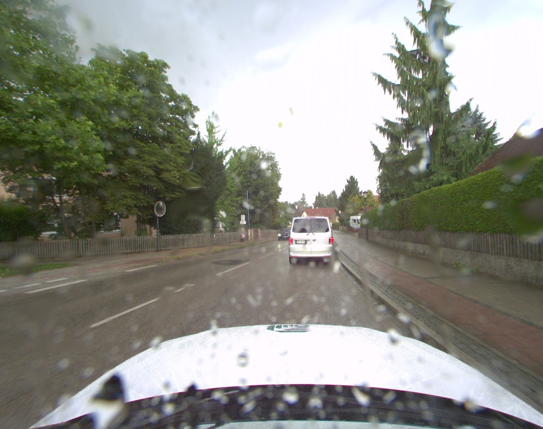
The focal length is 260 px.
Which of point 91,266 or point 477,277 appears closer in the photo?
point 477,277

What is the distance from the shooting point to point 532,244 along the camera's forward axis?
517cm

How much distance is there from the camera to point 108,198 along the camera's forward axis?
13.4 metres

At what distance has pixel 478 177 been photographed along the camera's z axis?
6781 millimetres

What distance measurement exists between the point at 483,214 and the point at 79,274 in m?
12.8

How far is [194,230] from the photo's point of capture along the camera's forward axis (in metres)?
19.3

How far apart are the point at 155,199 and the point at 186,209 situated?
2.19 metres

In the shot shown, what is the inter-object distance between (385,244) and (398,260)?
21.0 feet

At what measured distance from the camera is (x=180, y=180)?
15630 mm

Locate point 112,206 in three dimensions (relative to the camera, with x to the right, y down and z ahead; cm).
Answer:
(-775, -37, 1318)

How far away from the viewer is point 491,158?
36.0ft

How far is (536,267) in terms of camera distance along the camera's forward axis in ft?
16.5

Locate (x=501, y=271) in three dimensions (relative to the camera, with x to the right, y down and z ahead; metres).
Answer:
(5.48, 1.34, 5.88)

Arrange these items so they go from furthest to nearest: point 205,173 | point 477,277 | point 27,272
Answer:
point 205,173 > point 27,272 > point 477,277

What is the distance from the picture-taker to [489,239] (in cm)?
635

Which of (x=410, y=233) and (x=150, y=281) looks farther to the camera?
(x=410, y=233)

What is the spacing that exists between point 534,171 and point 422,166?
8.70 meters

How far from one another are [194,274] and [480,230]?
855 centimetres

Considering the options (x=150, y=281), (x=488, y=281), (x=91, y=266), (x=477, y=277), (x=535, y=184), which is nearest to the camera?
(x=535, y=184)

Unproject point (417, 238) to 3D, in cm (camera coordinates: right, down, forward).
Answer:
(620, 103, 1067)

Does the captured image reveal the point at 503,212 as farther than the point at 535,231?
Yes

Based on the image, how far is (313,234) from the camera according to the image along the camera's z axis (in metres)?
10.1

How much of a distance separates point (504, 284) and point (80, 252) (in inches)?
698
